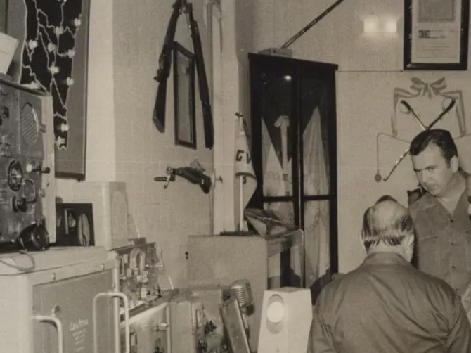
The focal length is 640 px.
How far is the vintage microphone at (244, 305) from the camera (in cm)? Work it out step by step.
Edge pixels: (236, 280), (250, 335)
Physical span across the view ≈ 25.7 cm
Apparent span = √((250 − 236)² + (335 − 280)²) = 57 px
Distance = focal length × physical span ÷ apparent span = 640 × 25.7 ÷ 57 = 288.6 cm
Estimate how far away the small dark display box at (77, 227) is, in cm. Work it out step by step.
Edge pixels: (75, 203), (75, 246)
Physical span across the view ≈ 12.9 cm
Apparent span = 246 − 203 = 43 px
Distance = focal length × physical span ÷ apparent span = 640 × 12.9 ÷ 43 = 192.0 cm
